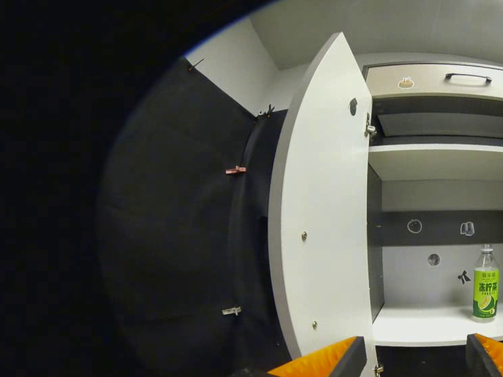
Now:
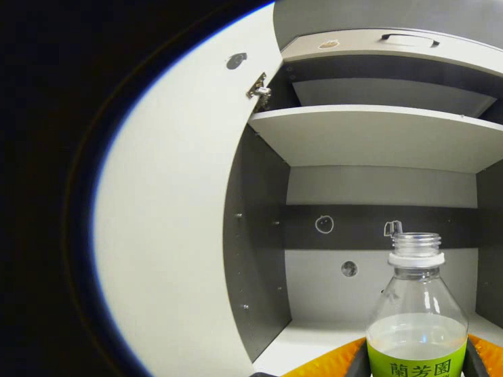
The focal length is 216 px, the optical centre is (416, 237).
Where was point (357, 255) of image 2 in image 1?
[440, 249]
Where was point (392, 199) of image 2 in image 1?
[465, 205]
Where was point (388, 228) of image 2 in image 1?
[463, 227]
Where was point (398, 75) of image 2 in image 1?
[462, 109]
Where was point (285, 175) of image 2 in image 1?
[380, 188]
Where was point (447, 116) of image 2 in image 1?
out of view
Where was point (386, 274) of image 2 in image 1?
[462, 263]
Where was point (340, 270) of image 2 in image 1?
[427, 261]
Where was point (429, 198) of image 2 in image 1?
[493, 204]
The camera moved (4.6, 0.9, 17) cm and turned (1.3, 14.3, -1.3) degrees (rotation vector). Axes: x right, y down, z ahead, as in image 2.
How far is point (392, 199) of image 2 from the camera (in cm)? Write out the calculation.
Same point in image 1: (465, 205)
Lens distortion: too large to triangulate
Depth ≈ 52.4 cm
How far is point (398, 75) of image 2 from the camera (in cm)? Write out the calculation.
Same point in image 1: (462, 109)
Lens distortion: too large to triangulate
Depth ≈ 33.6 cm
